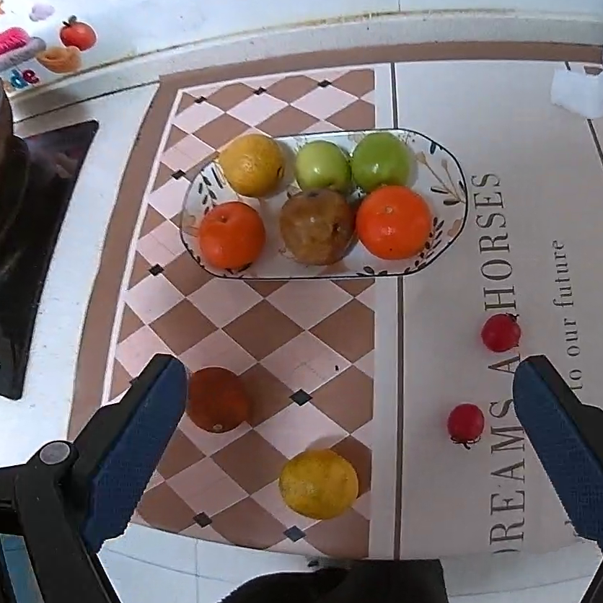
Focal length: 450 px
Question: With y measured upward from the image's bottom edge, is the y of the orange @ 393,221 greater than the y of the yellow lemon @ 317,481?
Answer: Yes.

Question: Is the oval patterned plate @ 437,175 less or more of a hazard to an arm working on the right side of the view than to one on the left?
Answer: More.

